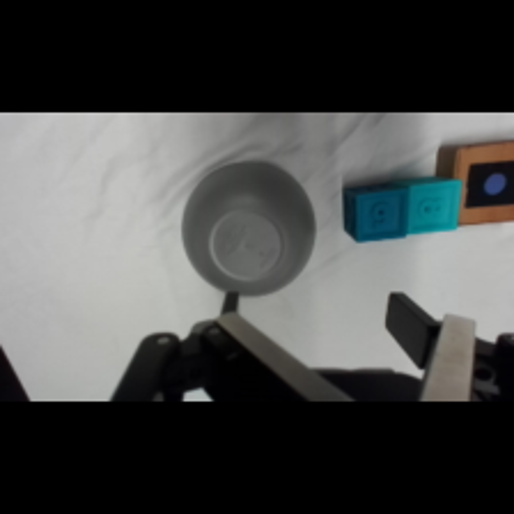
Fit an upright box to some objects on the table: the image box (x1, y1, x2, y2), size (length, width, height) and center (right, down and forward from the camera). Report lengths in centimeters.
gray bowl: [181, 163, 317, 296]; [15.3, 14.9, 6.7]; [-0.8, -3.4, 33.7] cm
teal block: [344, 184, 408, 243]; [6.2, 6.1, 5.1]; [13.8, -5.6, 33.6] cm

